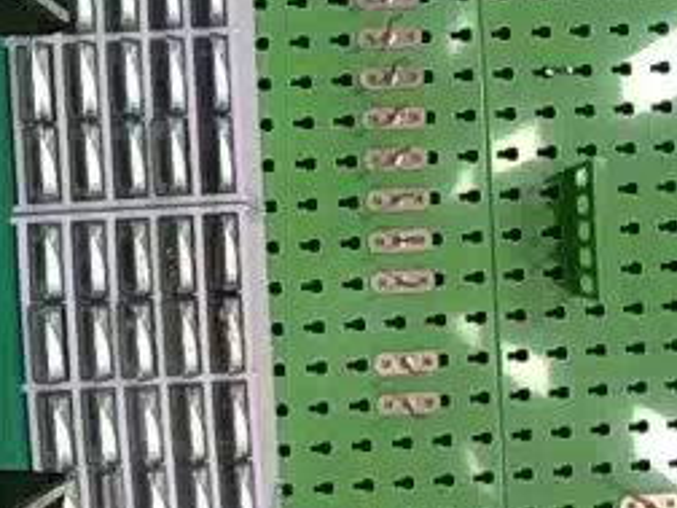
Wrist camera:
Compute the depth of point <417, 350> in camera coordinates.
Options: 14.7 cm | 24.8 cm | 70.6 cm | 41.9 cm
70.6 cm
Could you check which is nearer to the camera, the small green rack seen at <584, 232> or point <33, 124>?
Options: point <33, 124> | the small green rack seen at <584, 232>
point <33, 124>
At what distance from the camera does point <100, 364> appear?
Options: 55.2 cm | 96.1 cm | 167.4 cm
55.2 cm
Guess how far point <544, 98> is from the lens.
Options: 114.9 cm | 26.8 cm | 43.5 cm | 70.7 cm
70.7 cm
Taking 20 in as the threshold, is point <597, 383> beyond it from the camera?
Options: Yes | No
Yes
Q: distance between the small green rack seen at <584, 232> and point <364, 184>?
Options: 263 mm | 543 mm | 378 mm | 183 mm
263 mm
